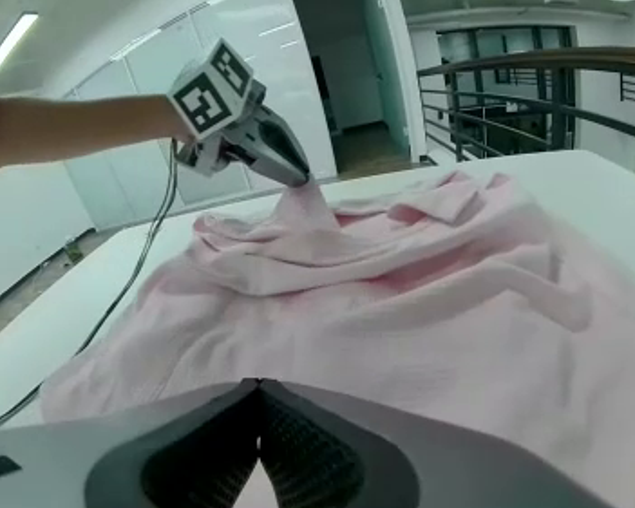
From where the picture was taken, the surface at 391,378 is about 182 millimetres away.
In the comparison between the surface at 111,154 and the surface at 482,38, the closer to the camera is the surface at 111,154.
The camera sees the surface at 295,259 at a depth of 313 millimetres.
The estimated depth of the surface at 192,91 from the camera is 236 millimetres.
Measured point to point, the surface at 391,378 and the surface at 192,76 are 322 millimetres apart.
